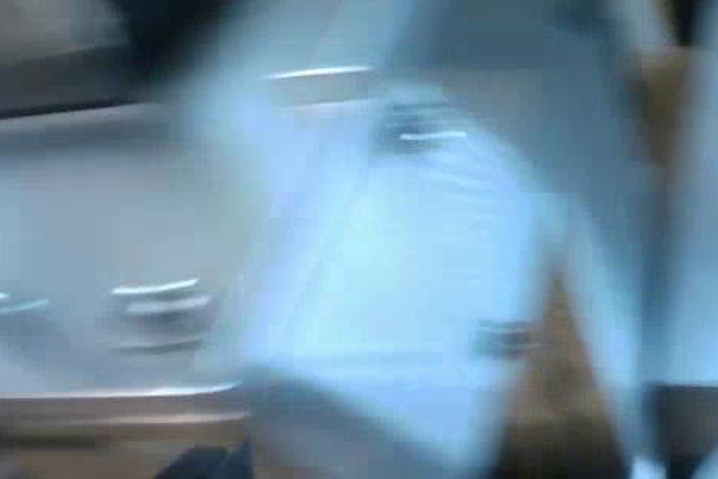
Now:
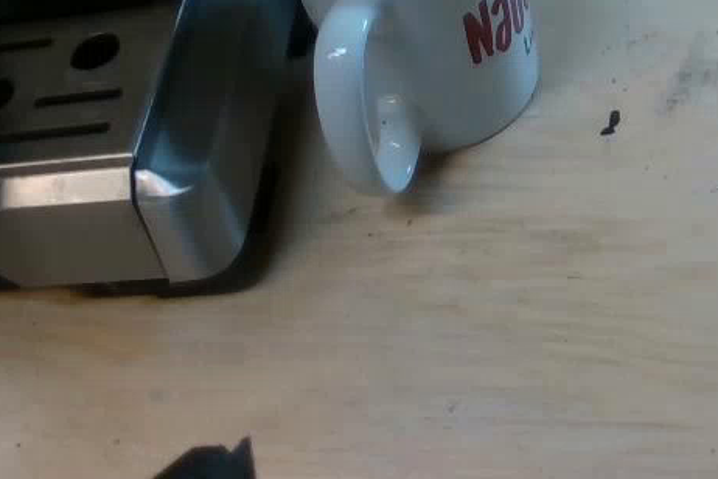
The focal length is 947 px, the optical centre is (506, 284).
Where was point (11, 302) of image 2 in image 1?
out of view
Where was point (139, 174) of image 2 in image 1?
out of view
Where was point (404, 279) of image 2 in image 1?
out of view
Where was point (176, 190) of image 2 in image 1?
out of view
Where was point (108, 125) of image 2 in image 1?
out of view
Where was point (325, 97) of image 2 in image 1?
out of view
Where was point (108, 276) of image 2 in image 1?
out of view
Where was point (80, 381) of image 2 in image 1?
out of view
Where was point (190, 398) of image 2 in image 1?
out of view
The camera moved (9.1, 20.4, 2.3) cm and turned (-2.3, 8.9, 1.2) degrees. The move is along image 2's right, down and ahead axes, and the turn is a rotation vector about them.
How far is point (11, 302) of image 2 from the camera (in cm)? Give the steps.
Match in image 1: out of view, so can't triangulate
Estimated depth ≈ 36.4 cm
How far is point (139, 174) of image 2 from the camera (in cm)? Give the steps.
Match in image 1: out of view, so can't triangulate
Estimated depth ≈ 31.0 cm
